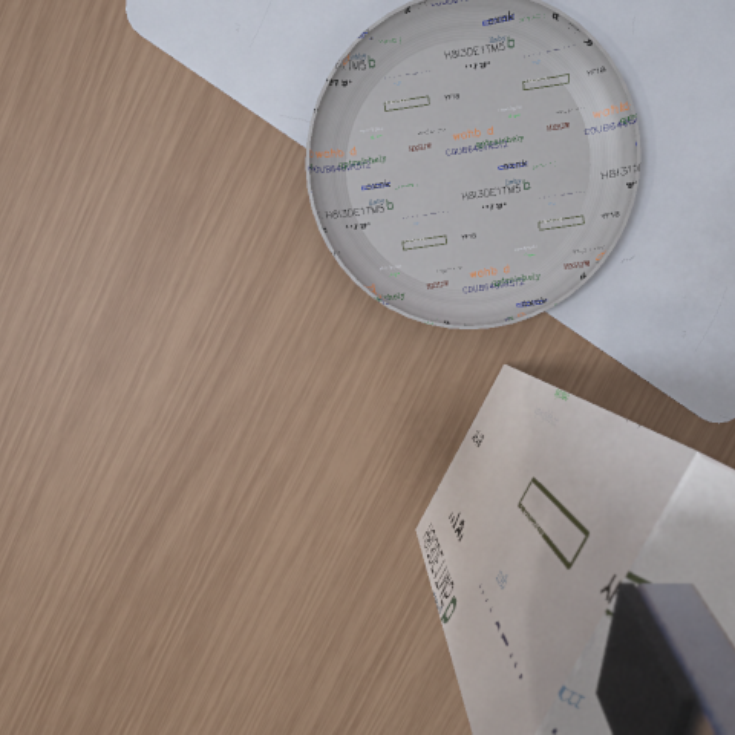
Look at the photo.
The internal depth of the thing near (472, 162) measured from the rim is 1.1 cm.
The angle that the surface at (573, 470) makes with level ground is 90 degrees.
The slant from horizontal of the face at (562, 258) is 23 degrees.
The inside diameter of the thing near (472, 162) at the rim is 14.0 cm.
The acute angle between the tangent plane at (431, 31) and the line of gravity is 66 degrees.
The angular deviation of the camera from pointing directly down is 6 degrees.
